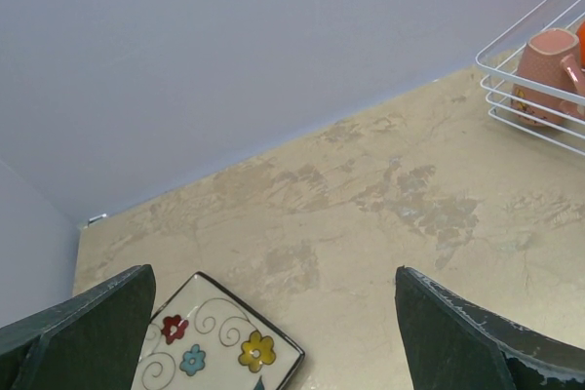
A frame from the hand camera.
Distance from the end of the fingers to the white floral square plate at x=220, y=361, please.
About 0.408 metres
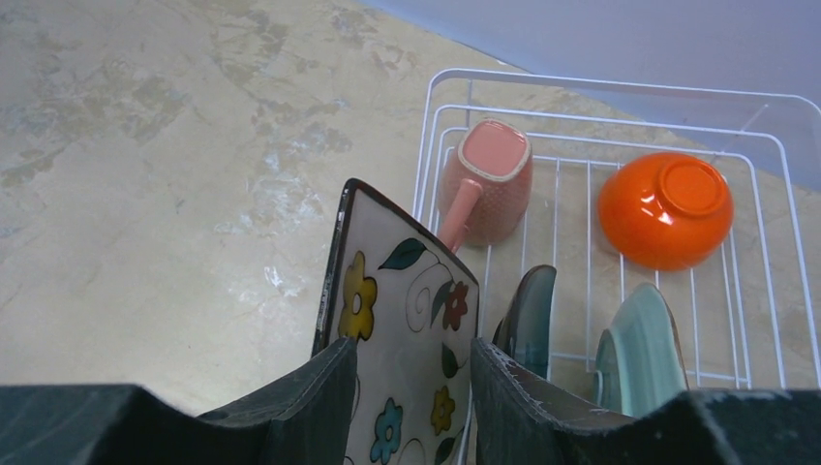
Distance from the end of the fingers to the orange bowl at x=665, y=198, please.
About 0.283 metres
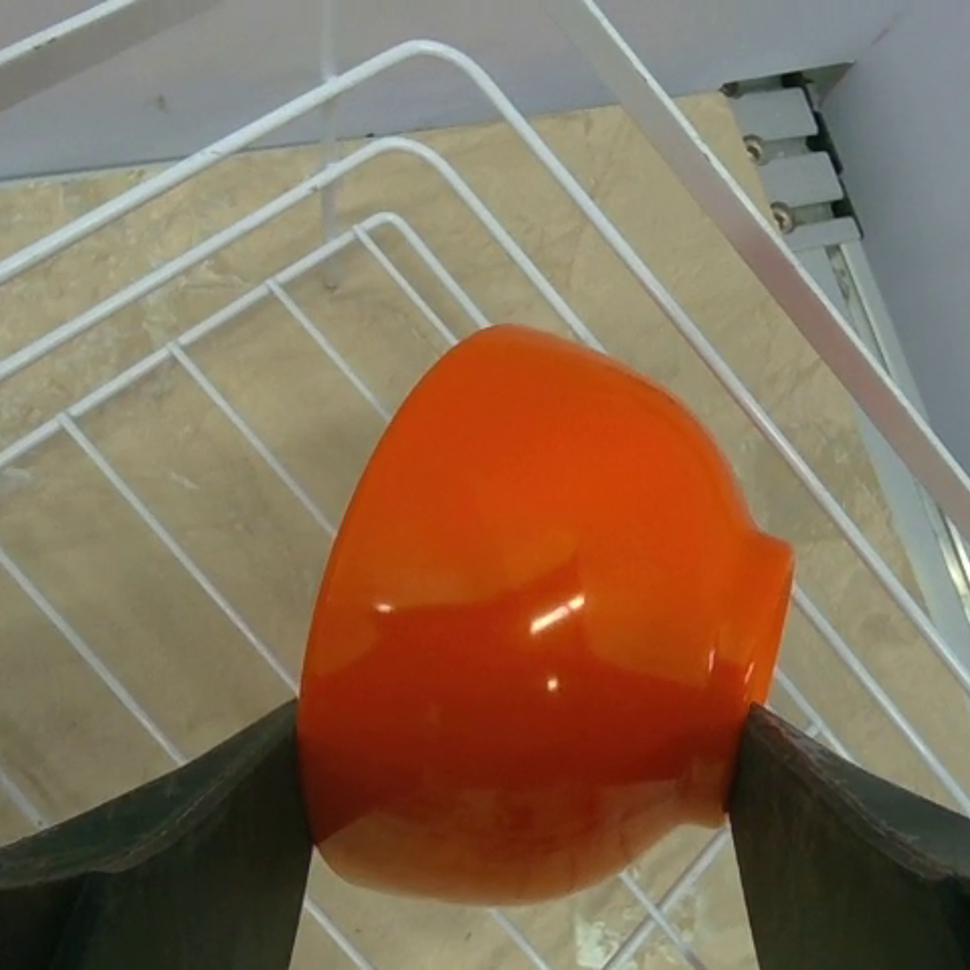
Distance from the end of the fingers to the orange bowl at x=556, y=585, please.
About 0.036 metres
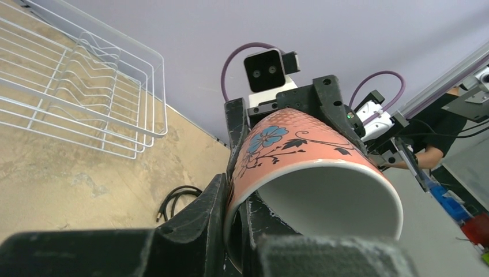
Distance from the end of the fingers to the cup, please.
About 0.055 metres
